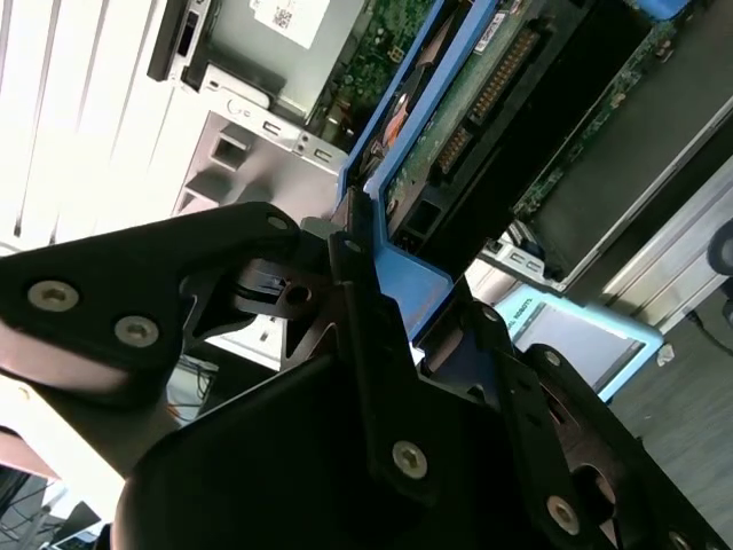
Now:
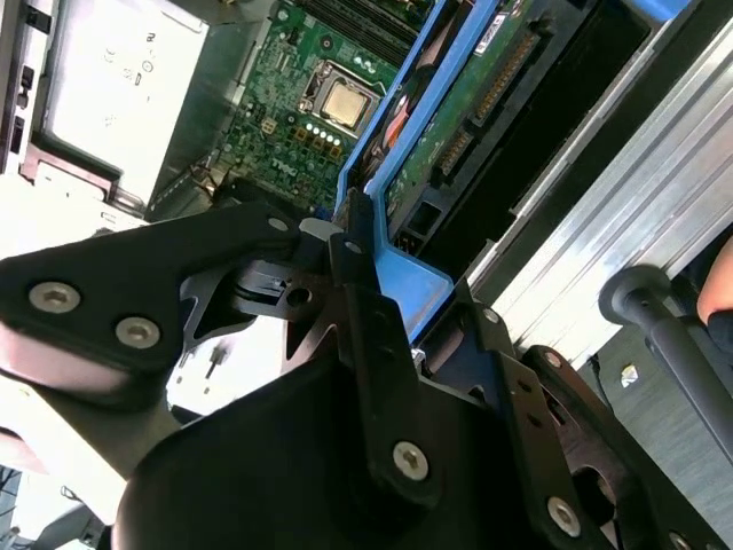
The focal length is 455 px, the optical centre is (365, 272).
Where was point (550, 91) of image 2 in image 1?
moved
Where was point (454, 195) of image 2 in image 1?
moved
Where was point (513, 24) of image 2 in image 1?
moved
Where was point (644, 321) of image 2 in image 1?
out of view
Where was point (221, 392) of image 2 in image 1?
hidden
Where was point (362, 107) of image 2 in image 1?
hidden
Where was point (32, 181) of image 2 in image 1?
[195, 87]
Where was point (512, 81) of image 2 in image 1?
moved
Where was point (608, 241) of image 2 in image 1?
[727, 184]
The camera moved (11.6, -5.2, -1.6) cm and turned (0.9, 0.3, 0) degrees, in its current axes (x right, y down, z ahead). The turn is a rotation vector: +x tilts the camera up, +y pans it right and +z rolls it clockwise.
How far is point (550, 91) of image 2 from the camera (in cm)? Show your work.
In image 1: it moved, so can't triangulate
Depth by eye ~ 11.5 cm
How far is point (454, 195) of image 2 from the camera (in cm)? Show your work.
In image 1: it moved, so can't triangulate
Depth by eye ~ 13.1 cm
